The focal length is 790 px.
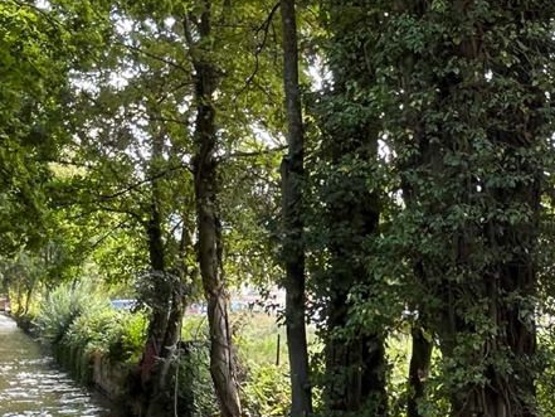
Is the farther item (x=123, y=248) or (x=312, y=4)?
(x=123, y=248)

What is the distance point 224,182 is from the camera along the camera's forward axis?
12100mm

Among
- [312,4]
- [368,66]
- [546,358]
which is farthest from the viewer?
[312,4]

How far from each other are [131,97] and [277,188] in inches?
132

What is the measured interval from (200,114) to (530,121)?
775cm

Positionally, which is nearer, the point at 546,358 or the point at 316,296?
the point at 546,358

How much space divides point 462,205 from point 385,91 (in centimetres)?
102

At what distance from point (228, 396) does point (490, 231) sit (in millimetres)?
7954

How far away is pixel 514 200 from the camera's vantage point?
5035mm

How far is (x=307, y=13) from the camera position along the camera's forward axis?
9.57m

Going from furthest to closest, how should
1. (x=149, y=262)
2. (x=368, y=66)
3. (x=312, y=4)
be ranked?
(x=149, y=262) > (x=312, y=4) > (x=368, y=66)

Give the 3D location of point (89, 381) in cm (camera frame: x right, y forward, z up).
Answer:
(-533, 2265, -490)

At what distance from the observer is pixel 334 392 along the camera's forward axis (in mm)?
6889

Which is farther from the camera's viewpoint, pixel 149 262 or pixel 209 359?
pixel 149 262

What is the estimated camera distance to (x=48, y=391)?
22.2 meters

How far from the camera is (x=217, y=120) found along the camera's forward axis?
39.7 ft

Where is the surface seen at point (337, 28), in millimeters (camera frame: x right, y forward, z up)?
(514, 6678, 1531)

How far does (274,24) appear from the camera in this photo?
1065 cm

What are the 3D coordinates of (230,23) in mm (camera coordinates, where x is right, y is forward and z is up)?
(-691, 11670, 2749)

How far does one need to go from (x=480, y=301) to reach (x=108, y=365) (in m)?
16.6

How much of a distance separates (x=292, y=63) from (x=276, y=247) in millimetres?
1776

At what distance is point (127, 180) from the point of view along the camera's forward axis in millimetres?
14218

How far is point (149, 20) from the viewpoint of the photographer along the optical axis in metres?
11.1
